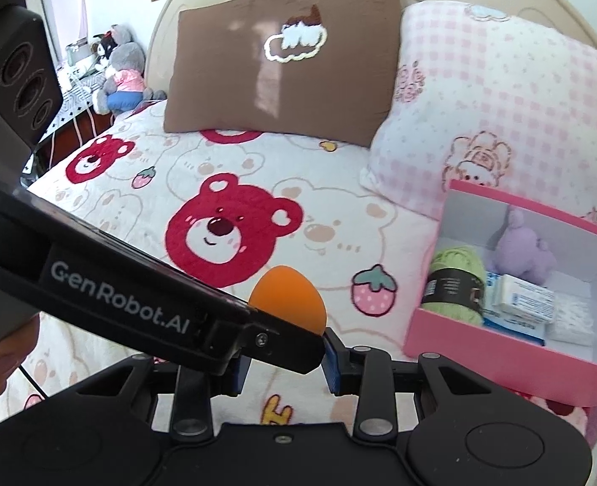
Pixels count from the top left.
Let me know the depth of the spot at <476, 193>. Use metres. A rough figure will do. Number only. 0.36
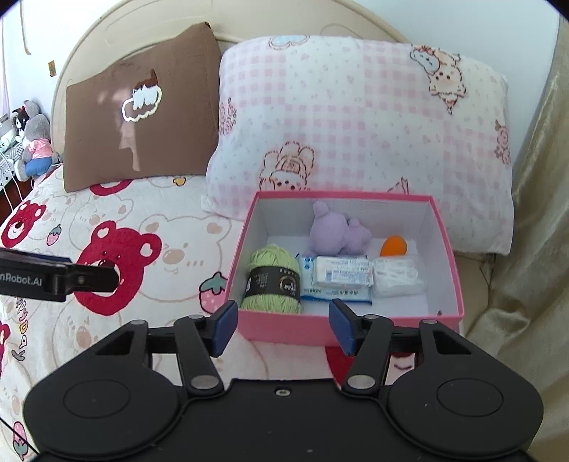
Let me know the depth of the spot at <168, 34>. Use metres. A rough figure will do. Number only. 0.44
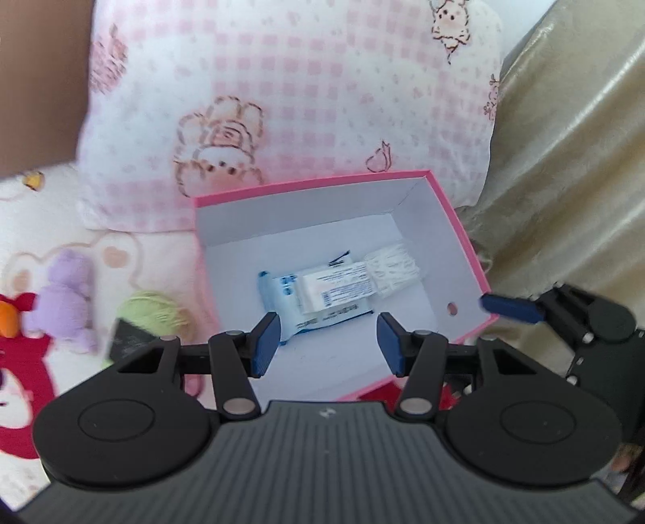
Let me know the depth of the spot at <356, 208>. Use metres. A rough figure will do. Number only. 0.39
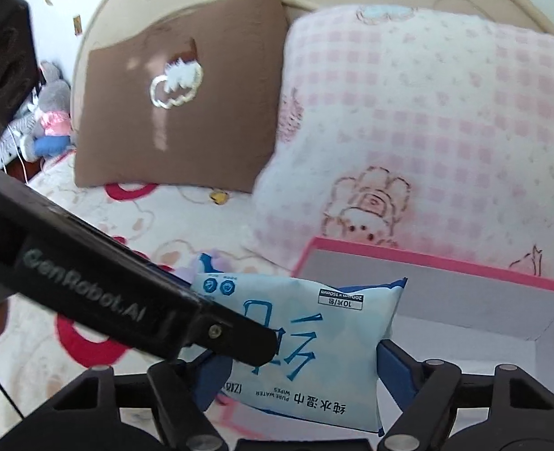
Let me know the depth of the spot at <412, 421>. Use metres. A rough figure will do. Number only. 0.06
